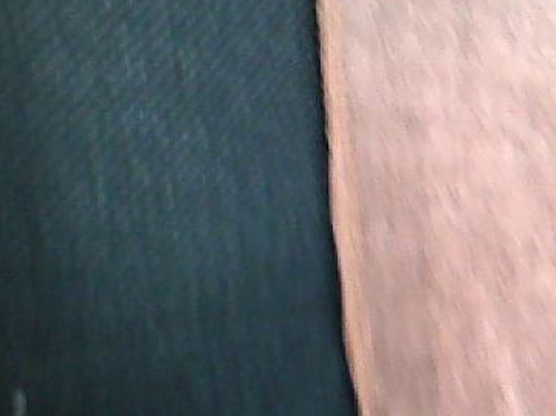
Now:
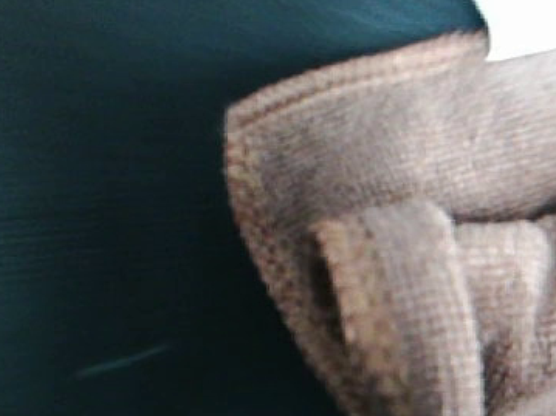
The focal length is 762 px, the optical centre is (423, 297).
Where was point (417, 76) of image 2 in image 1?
out of view
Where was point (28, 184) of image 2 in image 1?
out of view
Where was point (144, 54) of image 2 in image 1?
out of view
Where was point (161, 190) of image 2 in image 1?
out of view
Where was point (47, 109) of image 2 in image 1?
out of view
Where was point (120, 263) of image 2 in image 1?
out of view
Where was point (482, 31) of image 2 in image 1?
out of view
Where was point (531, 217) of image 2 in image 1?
out of view
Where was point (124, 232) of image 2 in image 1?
out of view
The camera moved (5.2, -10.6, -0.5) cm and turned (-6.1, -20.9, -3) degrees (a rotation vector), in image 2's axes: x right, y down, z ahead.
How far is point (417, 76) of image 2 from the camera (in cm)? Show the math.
Match in image 1: out of view, so can't triangulate
Depth ≈ 13.9 cm
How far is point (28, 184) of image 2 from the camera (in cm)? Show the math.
Match in image 1: out of view, so can't triangulate
Depth ≈ 12.0 cm
